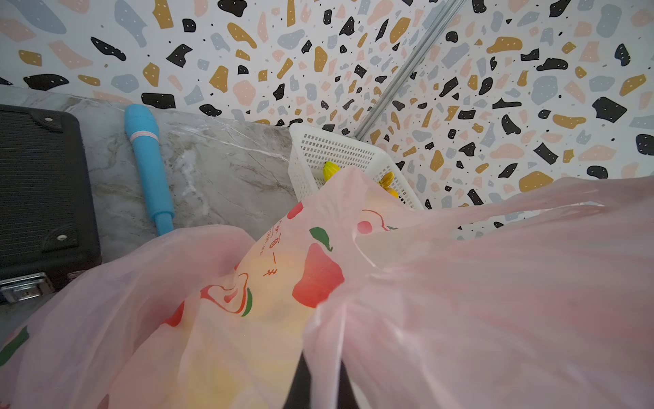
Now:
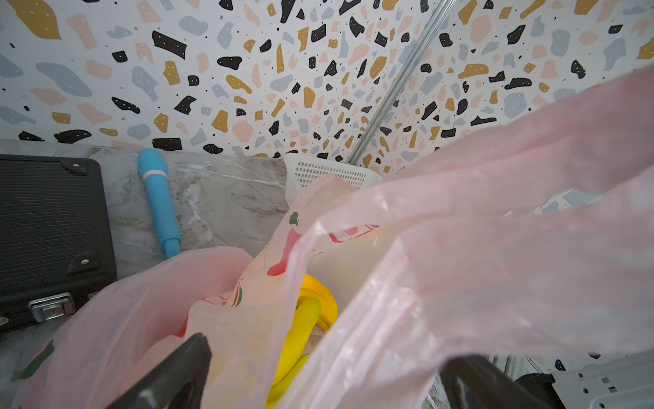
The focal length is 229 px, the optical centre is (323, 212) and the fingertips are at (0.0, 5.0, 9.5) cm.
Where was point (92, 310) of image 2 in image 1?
[71, 300]
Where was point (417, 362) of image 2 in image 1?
out of view
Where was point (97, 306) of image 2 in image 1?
[78, 295]
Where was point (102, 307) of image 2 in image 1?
[83, 297]
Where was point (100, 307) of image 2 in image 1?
[81, 297]
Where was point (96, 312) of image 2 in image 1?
[76, 302]
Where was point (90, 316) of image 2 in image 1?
[69, 308]
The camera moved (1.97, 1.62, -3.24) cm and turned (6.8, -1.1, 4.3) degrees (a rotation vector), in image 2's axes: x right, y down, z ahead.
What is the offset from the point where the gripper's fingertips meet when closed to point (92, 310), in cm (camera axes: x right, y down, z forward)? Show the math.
Same point in image 1: (71, 300)
Lens distortion: small
With the camera's turn undone = (71, 300) rotated by (-6.8, 1.1, -4.3) degrees = (74, 350)
Parallax in y = 350 - 310 = 40 px
Pixels from centre = 350 - 212 = 138 px
Depth = (focal length * move down - pixels from centre * move ahead) / parallax = (229 * 1.62 - 138 * (-3.24)) / 40 = (370.98 - (-447.12)) / 40 = 818.1 / 40 = 20.5 cm
Right of the camera: about -20.7 cm
Down from the camera: about 8.1 cm
From the fingertips = (right, down, depth) - fingertips = (-20.7, 8.1, 20.5) - (0.0, 5.0, 9.5) = (-20.7, 3.1, 11.0) cm
Between the fingers? no
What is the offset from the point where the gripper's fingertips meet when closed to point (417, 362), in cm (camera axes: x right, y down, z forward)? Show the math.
Same point in image 1: out of view, so can't triangulate
Depth by eye: about 8.6 cm
Right of the camera: about 3.5 cm
Down from the camera: about 5.2 cm
From the fingertips = (right, down, depth) - fingertips = (3.5, 5.2, 8.6) - (0.0, 5.0, 9.5) = (3.5, 0.2, -0.9) cm
Between the fingers? maybe
